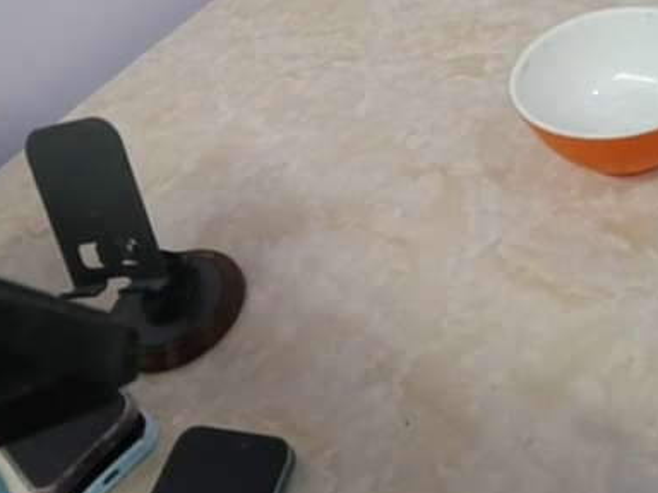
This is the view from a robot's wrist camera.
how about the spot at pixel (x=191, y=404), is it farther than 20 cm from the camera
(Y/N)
Y.
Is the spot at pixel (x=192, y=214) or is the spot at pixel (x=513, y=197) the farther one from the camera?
The spot at pixel (x=192, y=214).
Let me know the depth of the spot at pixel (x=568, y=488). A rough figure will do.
Roughly 36 cm.
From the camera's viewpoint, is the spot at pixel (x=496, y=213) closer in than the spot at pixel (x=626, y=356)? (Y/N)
N.
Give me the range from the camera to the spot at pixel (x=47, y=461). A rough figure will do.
Roughly 45 cm.
